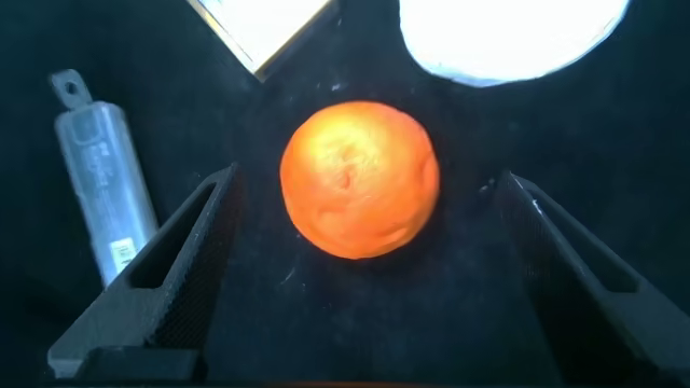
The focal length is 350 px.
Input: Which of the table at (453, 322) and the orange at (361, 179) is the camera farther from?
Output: the table
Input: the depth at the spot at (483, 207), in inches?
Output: about 7.6 inches
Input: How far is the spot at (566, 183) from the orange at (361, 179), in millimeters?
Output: about 125 millimeters
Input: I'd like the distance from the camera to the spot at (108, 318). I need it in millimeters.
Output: about 71 millimeters
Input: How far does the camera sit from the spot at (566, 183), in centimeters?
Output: about 18.7 centimeters
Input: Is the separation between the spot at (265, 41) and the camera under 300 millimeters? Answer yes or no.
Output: yes
